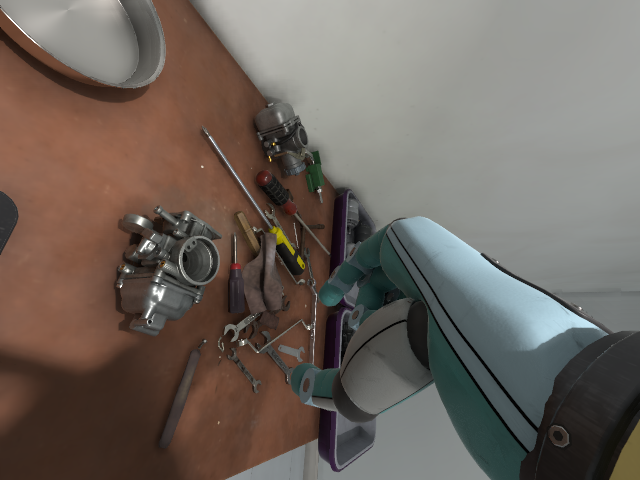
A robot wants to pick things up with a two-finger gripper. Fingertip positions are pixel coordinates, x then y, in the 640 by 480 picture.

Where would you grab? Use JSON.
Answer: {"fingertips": [[217, 277], [243, 277]]}

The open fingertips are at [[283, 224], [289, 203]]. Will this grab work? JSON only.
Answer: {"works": false, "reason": "off_balance"}

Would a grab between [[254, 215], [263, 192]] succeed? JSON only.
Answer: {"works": false, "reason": "finger_hits_object"}

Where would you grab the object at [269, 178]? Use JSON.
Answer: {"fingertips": [[257, 197], [263, 167]]}

